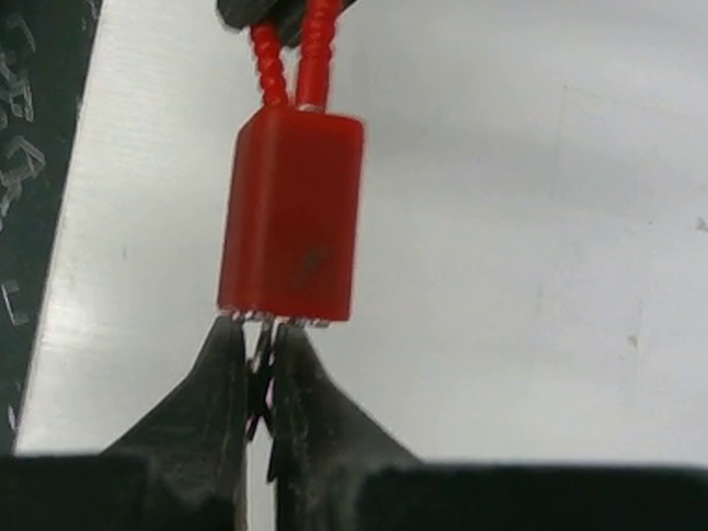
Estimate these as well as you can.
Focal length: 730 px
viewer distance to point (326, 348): 27.7 centimetres
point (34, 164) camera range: 26.3 centimetres
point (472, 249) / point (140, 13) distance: 15.8 centimetres
